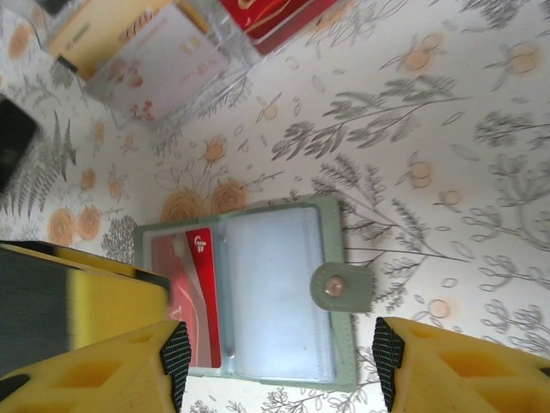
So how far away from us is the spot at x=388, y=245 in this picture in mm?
Roughly 176 mm.

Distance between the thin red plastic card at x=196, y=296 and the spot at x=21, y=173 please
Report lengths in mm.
Roughly 274 mm.

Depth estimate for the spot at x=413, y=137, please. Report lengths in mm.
Roughly 176 mm.

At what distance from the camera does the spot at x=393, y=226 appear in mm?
Roughly 176 mm.

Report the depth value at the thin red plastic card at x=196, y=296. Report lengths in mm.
Roughly 213 mm.

